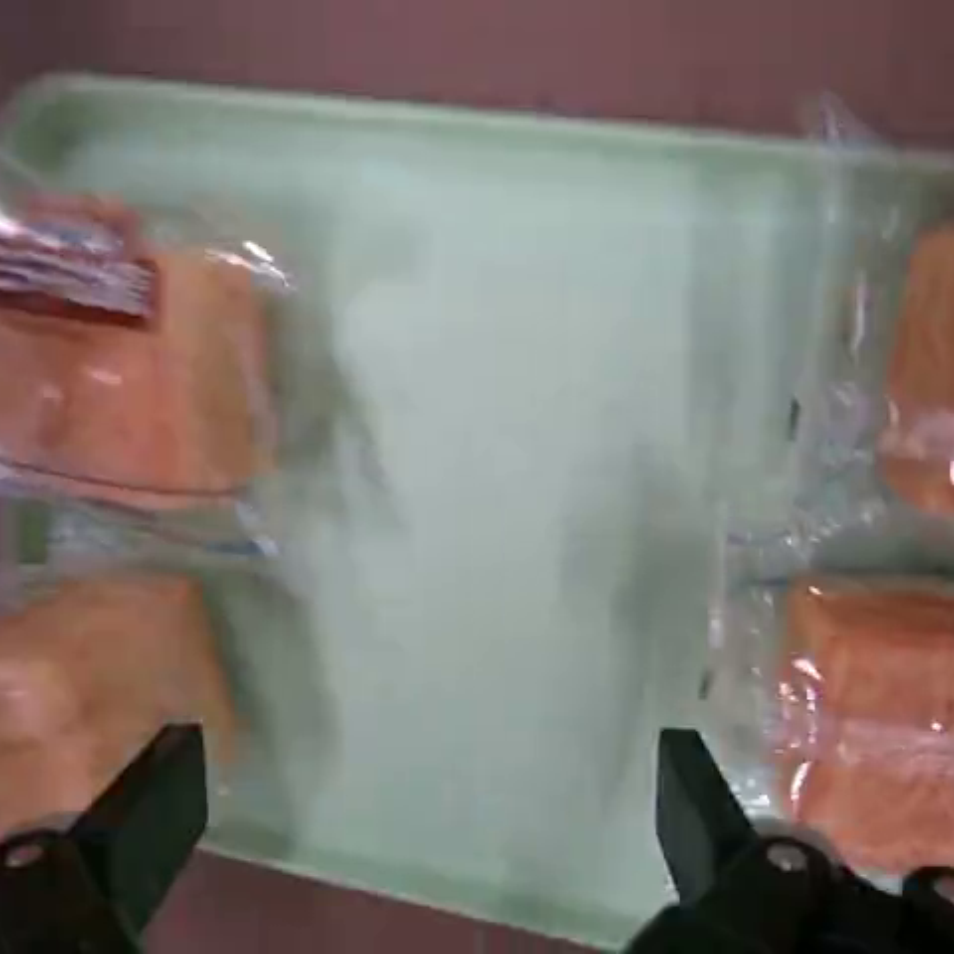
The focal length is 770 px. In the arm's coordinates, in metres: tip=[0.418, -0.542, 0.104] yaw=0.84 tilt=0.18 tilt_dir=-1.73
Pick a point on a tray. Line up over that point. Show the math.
Tray: pixel (493, 499)
Going straight down, the gripper lands at: (504, 572)
Gap right in the picture ≈ -0.004 m
Gap up in the picture ≈ 0.024 m
Picture right, in the arm's axes = (cos(yaw), sin(yaw)) = (cos(0.84), sin(0.84)) = (0.667, 0.745)
Picture up, in the arm's axes = (-sin(yaw), cos(yaw)) = (-0.745, 0.667)
Move = gap right · picture right + gap up · picture up = -0.004 · (0.667, 0.745) + 0.024 · (-0.745, 0.667) = (-0.021, 0.013) m
Target = tip + move = (0.418, -0.542) + (-0.021, 0.013) = (0.397, -0.529) m
Length of the move = √((-0.021)² + 0.013²) = 0.025 m
Lined up already (within 0.02 m)? 0.025 ≥ 0.02, so no
